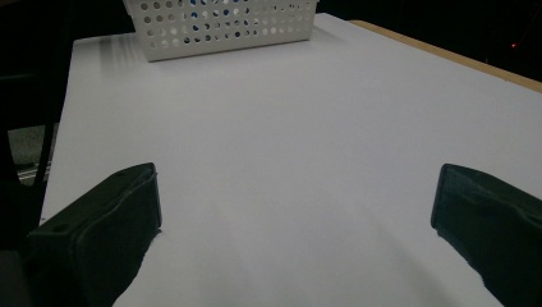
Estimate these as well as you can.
**Question:** Where along the depth axis is the basket near (217, 24), counting from the camera? Answer in a sentence.
**Answer:** The basket near (217, 24) has a depth from the camera of 0.388 m.

**Question:** How far from the camera would you say the spot at (453, 284) is? Answer in a sentence.
**Answer:** The camera is separated from the spot at (453, 284) by 0.144 m.

**Question:** how far is the spot at (164, 30) from the basket near (217, 24) in real life
Answer in a sentence.
**Answer:** The actual distance between the basket near (217, 24) and the spot at (164, 30) is close to 0.073 m.

**Question:** What's the camera's distance to the spot at (303, 253)? Answer in a sentence.
**Answer:** From the look of it, the spot at (303, 253) is 0.160 m from the camera.

**Question:** So how far away from us is the spot at (263, 21) in this picture? Answer in a sentence.
**Answer:** The spot at (263, 21) lies at roughly 0.414 m from the camera.

**Question:** farther from camera: the spot at (450, 149) or the spot at (336, 282)? Answer in a sentence.
**Answer:** Between the spot at (450, 149) and the spot at (336, 282), the greater distance from the camera belongs to the spot at (450, 149).

